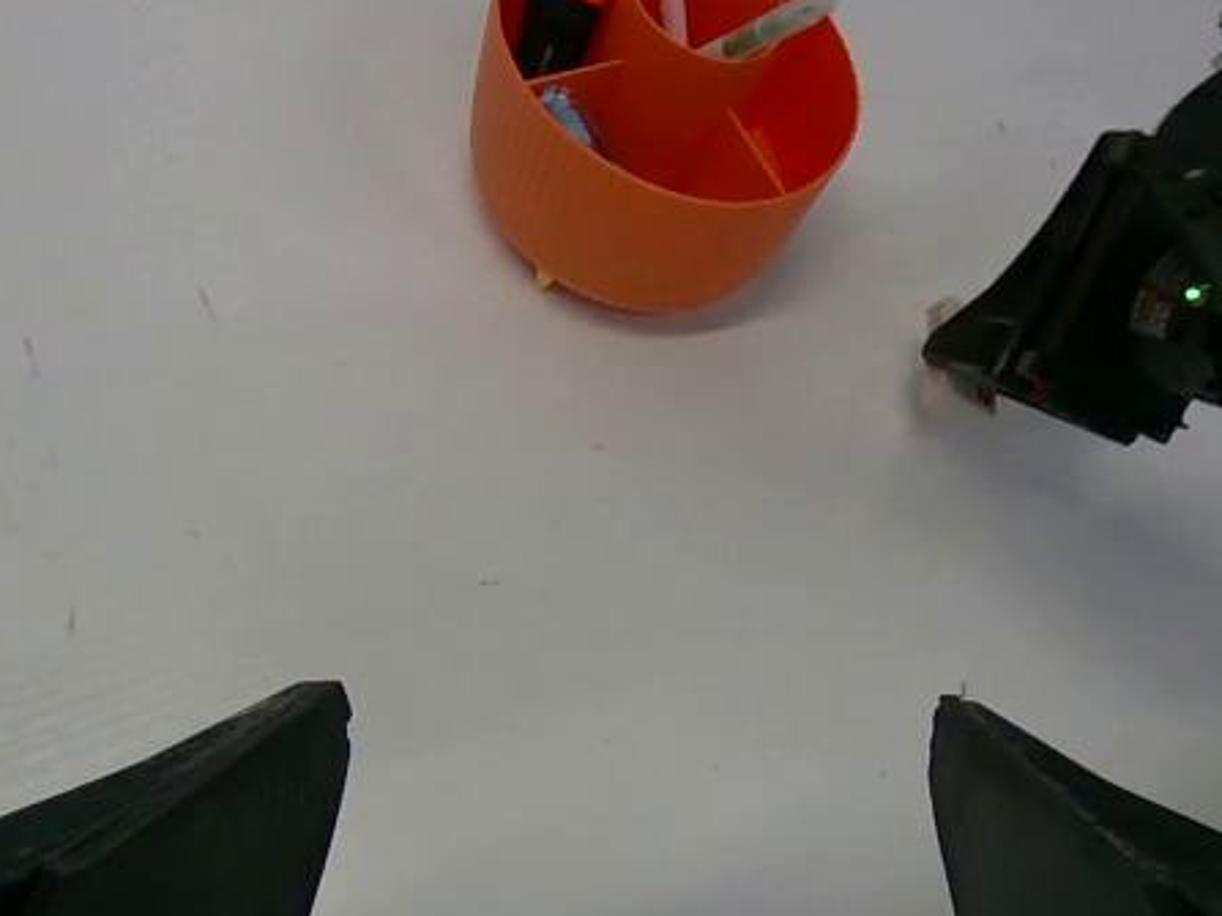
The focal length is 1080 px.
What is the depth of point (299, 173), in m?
0.440
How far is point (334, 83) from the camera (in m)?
0.460
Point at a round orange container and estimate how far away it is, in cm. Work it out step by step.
Pixel: (725, 149)
Edge pixels: (479, 63), (810, 201)
Span in pixels = √((810 − 479)² + (201 − 63)²) = 359 px
True span ≈ 13.2 cm
Depth = focal length × true span ÷ span in pixels = 1080 × 13.2 ÷ 359 = 39.7 cm
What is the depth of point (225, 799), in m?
0.109
